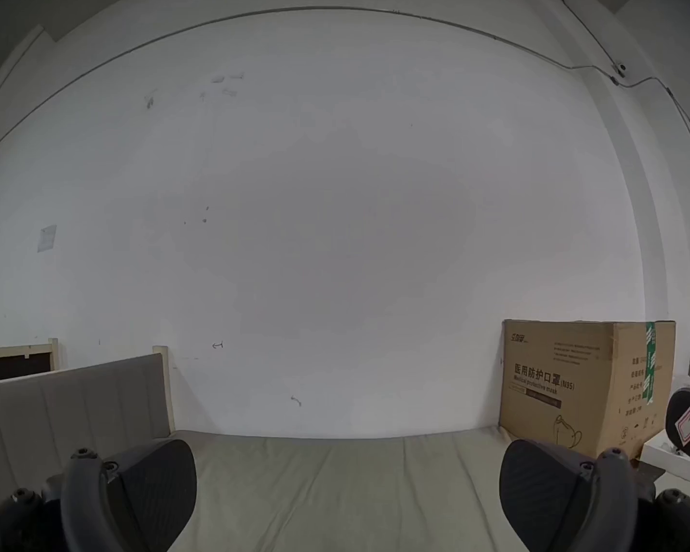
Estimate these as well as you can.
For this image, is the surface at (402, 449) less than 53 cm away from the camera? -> No.
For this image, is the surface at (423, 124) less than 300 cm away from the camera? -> Yes.
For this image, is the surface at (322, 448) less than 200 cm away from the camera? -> Yes.
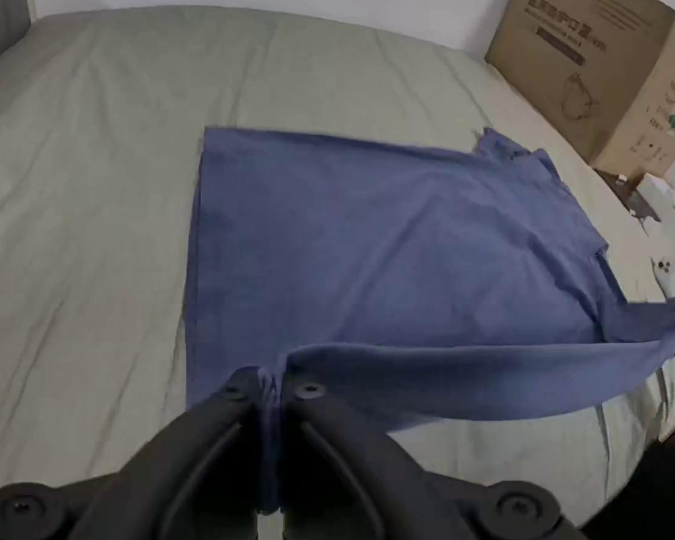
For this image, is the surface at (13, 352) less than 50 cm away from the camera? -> Yes.
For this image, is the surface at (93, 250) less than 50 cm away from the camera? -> Yes.
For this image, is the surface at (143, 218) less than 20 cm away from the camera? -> No.
